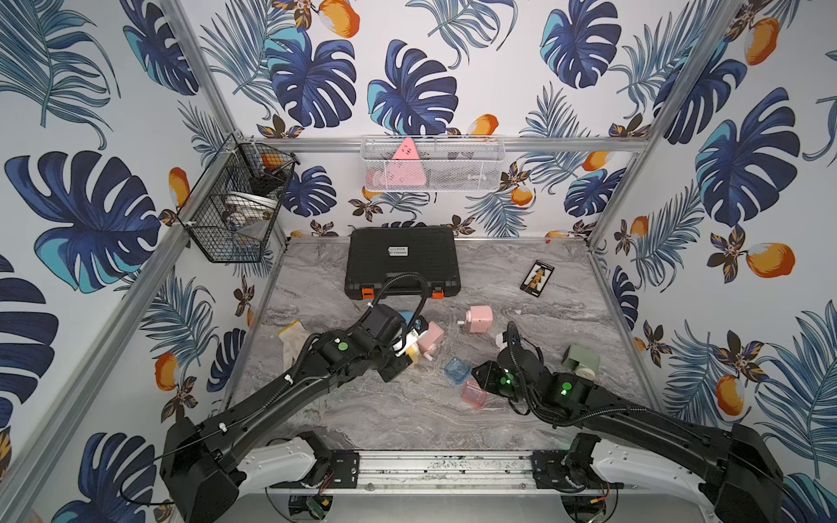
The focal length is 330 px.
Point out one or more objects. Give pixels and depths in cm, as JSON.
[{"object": "pink pencil sharpener", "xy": [480, 319], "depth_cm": 93.8}, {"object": "black plastic tool case", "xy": [423, 259], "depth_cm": 107.8}]
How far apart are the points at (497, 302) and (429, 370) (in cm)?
32.9
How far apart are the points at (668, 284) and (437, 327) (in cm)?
64.3
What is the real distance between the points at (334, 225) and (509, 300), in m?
0.709
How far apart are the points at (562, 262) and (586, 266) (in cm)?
8.4
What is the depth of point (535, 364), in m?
0.602
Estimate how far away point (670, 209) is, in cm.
88.5
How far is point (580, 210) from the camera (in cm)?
118.2
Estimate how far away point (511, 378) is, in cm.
62.2
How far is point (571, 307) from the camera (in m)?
1.057
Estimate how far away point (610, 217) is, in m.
1.147
